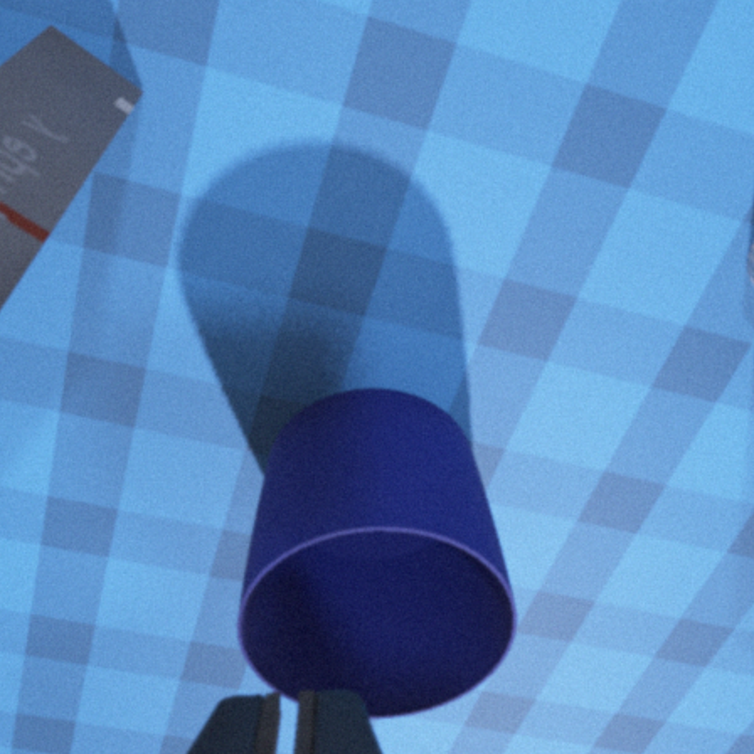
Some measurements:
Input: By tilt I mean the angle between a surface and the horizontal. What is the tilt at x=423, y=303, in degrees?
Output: 0°
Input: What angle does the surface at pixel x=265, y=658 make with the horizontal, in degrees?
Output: 89°
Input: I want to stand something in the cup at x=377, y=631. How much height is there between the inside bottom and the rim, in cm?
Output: 6.1cm
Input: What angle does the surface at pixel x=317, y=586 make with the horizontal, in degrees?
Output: 86°
